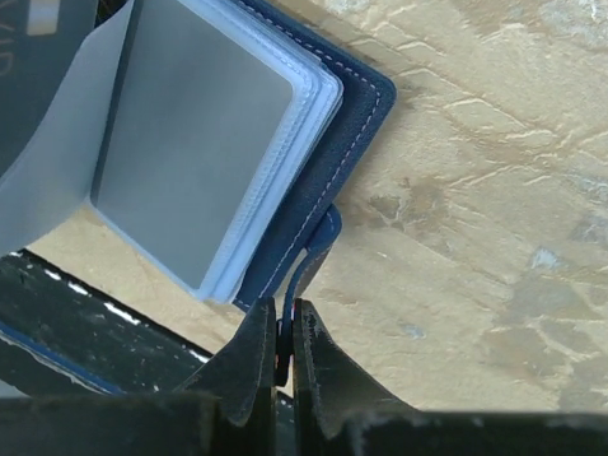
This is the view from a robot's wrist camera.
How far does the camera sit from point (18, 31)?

I'd say 0.118 meters.

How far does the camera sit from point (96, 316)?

I'd say 0.234 meters.

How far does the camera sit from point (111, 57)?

I'd say 0.150 meters.

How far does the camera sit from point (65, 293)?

I'd say 0.231 meters.

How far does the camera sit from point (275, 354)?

I'd say 0.102 meters.

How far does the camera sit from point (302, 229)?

I'd say 0.162 meters.

